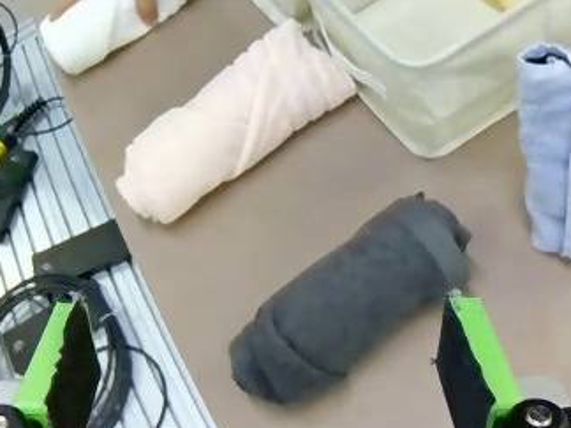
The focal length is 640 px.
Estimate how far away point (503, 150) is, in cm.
56.9
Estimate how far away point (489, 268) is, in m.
0.512
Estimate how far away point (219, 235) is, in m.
0.602
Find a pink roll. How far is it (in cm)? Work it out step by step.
Position in the image: (282, 83)
Edges: (128, 200), (325, 52)
Size in pixels = √((325 - 128)² + (200 - 52)²) = 246 px
Actual size ≈ 23.8 cm
Depth = focal length · actual size / size in pixels = 640 · 23.8 / 246 = 61.9 cm
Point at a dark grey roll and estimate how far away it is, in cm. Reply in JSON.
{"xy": [305, 339], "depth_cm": 44.9}
